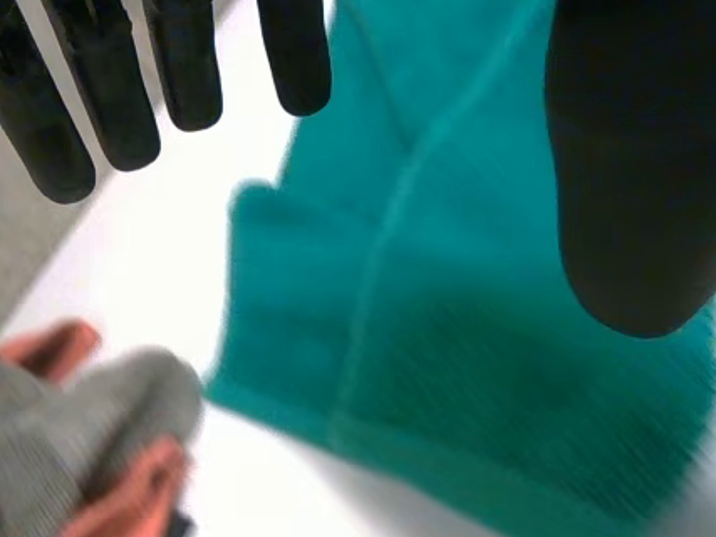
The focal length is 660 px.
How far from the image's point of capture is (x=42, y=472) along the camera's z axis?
0.292m

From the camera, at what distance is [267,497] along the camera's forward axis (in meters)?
0.292

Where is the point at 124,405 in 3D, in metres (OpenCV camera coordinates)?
(-0.119, 0.070, 0.324)

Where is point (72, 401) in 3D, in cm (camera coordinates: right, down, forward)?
(-15.9, 7.4, 35.1)

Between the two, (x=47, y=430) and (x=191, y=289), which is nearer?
(x=47, y=430)

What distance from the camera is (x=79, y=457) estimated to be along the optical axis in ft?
0.975

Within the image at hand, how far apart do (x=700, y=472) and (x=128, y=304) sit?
0.394m

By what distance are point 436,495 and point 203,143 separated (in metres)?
0.407

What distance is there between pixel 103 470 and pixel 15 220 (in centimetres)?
44.5

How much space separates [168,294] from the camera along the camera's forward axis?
1.479 ft

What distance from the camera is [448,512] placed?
0.797ft

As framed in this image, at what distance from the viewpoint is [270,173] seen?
1.476 feet

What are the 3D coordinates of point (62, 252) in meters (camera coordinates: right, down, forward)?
(-0.314, -0.017, 0.674)

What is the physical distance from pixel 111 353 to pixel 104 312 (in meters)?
0.058

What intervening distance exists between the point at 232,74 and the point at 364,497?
460 millimetres

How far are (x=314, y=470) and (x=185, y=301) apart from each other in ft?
0.614

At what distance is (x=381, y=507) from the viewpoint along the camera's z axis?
0.257 meters

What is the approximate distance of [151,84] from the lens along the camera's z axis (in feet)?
2.360

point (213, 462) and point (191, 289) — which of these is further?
point (191, 289)

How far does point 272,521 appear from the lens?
0.927ft
